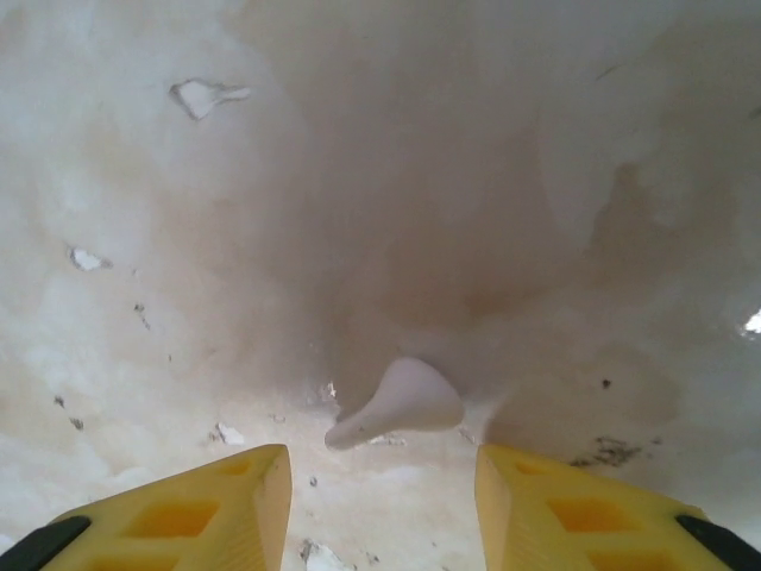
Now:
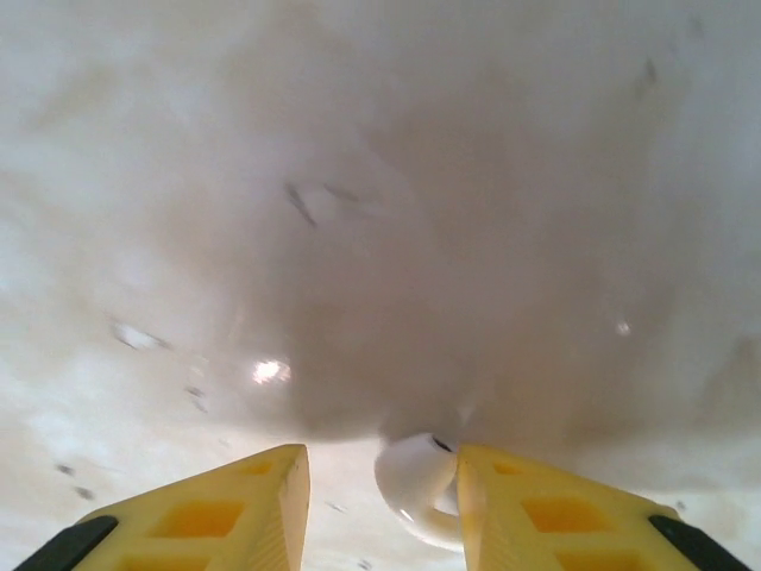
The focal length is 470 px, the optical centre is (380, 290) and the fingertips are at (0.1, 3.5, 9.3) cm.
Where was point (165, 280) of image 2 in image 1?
[99, 201]
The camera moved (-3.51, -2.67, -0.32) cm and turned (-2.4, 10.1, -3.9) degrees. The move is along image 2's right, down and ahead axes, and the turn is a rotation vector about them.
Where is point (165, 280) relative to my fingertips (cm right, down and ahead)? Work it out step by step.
Match in image 1: (99, 201)
Lens distortion: small
Without the rotation = (99, 201) rotated by (2.4, -10.1, 3.9) degrees = (-23, 142)
Parallax in x = -23 - 165 = -188 px
Pixels from centre = -23 - 380 = -403 px
Depth = (focal length * move right - pixels from centre * move ahead) / parallax = (470 * (-3.51) - (-403) * (-0.32)) / (-188) = (-1649.7 - 128.96) / (-188) = -1778.66 / (-188) = 9.5 cm
Right of the camera = (x - centre x) * depth / focal length = (165 - 380) * 9.5 / 470 = -4.3 cm
Down from the camera = (y - centre y) * depth / focal length = (280 - 290) * 9.5 / 470 = -0.2 cm
From the fingertips = (right, down, depth) - fingertips = (-4.3, -0.2, 9.5) - (0.1, 3.5, 9.3) = (-4.4, -3.7, 0.2) cm
If I closed now, would that point be between the fingertips? no
